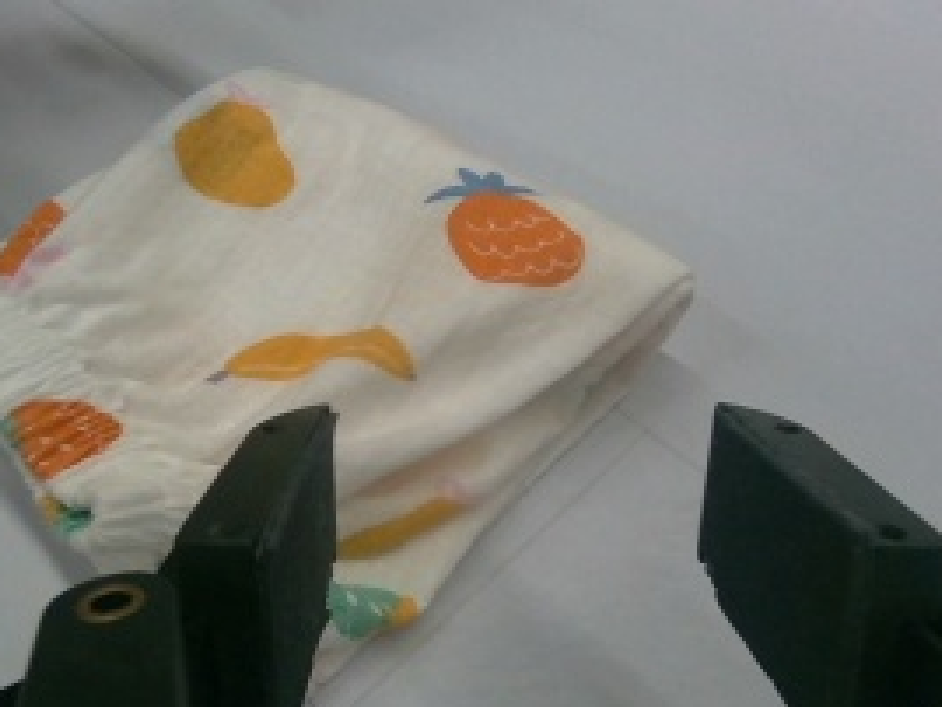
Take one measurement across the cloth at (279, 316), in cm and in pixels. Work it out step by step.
Actual span ≈ 12.1 cm
Edges: (114, 166), (495, 512)
Span in the image = √((495 − 114)² + (512 − 166)²) = 515 px
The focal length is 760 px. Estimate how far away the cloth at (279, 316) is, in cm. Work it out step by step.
Distance = focal length × actual span ÷ span in the image = 760 × 12.1 ÷ 515 = 17.9 cm
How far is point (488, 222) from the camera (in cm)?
16.9
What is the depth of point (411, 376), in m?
0.156
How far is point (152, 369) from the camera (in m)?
0.161
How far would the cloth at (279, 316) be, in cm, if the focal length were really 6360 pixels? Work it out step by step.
Distance = focal length × actual span ÷ span in the image = 6360 × 12.1 ÷ 515 = 149.4 cm
